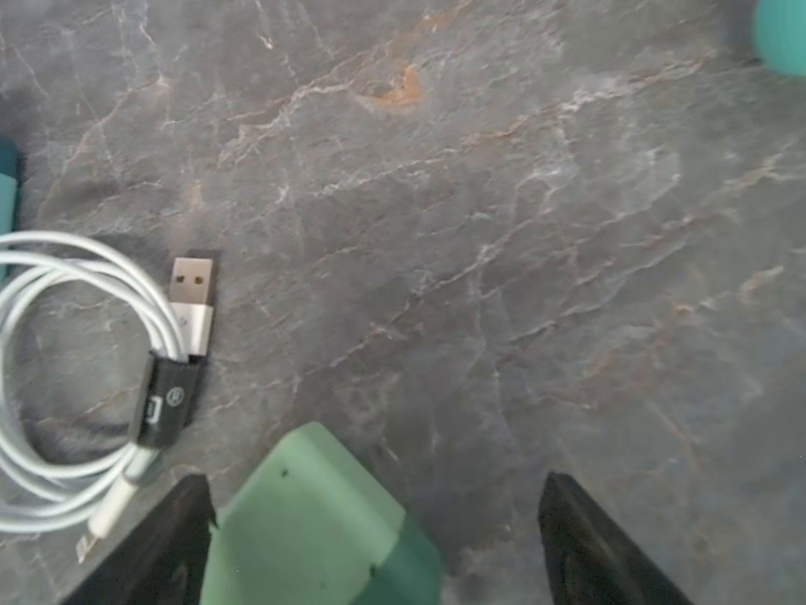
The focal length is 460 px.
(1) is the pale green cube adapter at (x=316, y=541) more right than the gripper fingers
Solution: No
